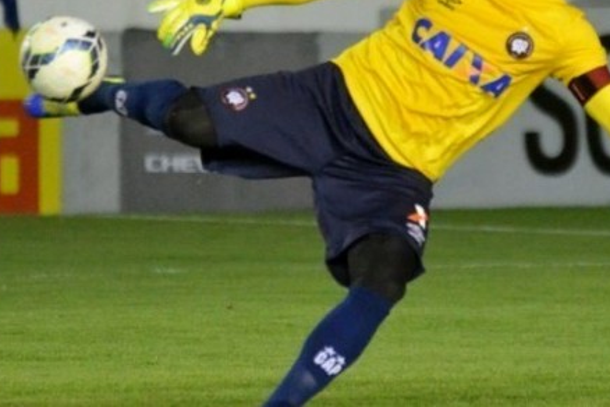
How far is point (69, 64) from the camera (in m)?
17.766
